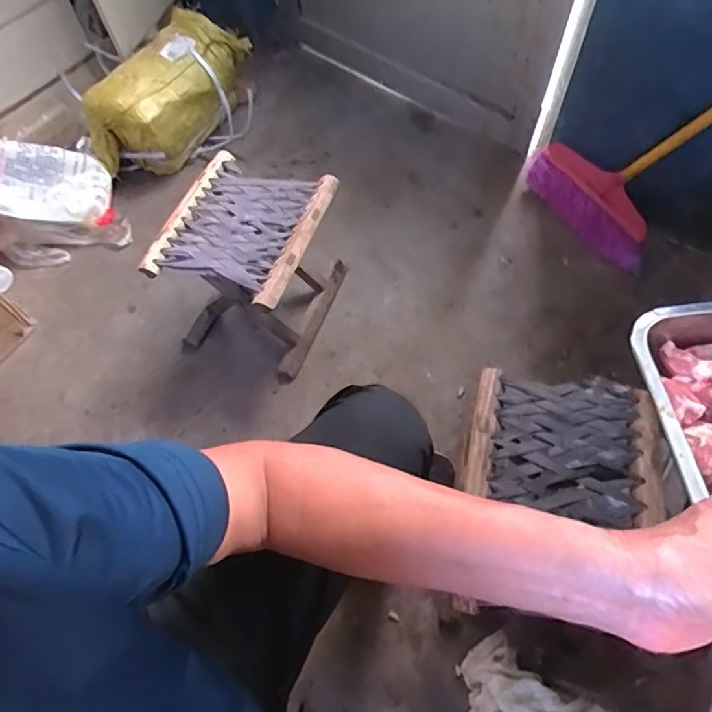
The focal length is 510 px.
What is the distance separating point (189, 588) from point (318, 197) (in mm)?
624

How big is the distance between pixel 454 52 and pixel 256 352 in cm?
79.9

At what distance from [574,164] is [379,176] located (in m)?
0.416

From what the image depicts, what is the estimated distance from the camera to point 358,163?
3.911 ft

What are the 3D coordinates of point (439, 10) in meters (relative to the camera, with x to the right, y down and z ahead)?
(0.177, -0.735, 1.087)

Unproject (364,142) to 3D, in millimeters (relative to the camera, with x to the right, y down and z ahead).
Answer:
(21, -508, 1215)

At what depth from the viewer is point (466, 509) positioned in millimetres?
311

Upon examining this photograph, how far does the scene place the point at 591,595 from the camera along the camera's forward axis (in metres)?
0.275

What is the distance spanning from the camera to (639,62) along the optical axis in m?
0.857

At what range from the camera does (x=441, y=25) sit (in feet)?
3.640

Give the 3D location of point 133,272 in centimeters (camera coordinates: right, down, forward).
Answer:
(-42.9, -16.2, 98.7)

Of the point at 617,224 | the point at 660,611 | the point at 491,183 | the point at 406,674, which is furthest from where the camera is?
the point at 491,183

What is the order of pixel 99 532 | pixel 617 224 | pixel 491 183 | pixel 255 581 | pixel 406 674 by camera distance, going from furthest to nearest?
pixel 491 183 > pixel 617 224 > pixel 406 674 > pixel 255 581 > pixel 99 532

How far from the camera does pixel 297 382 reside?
37.91 inches

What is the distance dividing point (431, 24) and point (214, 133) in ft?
1.782

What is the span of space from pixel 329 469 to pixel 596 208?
90.7 centimetres

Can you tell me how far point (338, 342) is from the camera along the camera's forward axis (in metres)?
0.991

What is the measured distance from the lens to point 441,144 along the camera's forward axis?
1213mm

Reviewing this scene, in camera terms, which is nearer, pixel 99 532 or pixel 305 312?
pixel 99 532

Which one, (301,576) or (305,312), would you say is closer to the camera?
(301,576)

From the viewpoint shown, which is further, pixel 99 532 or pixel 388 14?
pixel 388 14

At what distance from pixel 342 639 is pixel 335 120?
3.621 ft

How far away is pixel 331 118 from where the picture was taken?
123.9 cm
